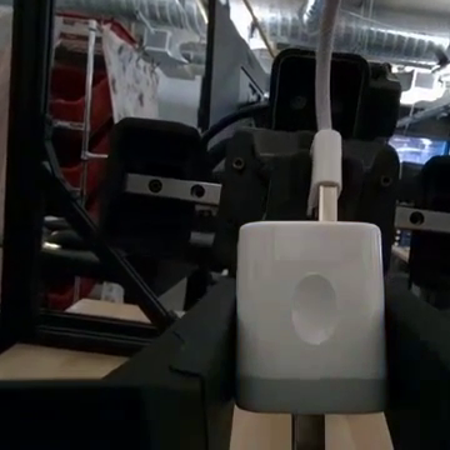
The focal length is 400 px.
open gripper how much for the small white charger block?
Around 30 mm across.
